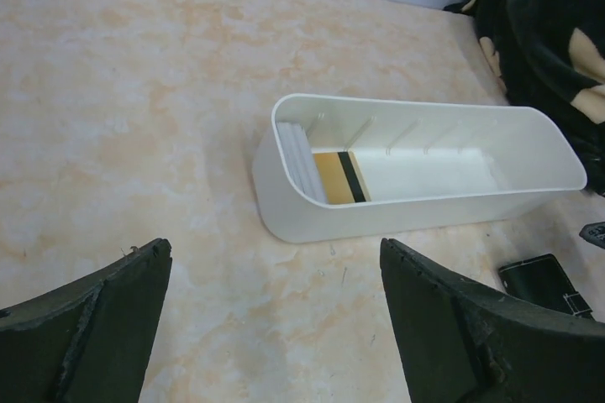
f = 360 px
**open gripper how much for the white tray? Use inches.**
4.7 inches

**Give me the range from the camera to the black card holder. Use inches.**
14.3 inches

